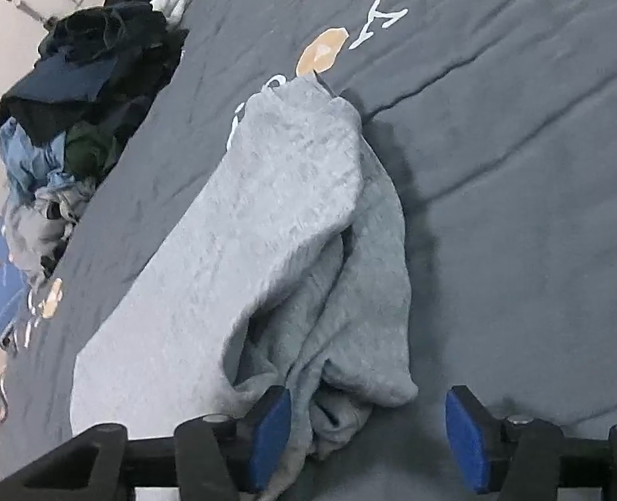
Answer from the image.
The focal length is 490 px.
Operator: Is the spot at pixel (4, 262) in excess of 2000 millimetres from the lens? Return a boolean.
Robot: False
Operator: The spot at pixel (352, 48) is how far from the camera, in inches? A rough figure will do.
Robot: The camera is 14 inches from the spot at pixel (352, 48).
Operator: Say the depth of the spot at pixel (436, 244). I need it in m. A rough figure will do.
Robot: The depth is 0.22 metres.
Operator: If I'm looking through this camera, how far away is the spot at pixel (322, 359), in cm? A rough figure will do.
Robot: Looks like 16 centimetres.
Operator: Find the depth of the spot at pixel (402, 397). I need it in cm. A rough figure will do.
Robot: Around 18 centimetres.
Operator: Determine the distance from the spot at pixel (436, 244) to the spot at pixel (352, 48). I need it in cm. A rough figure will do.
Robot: Approximately 21 centimetres.
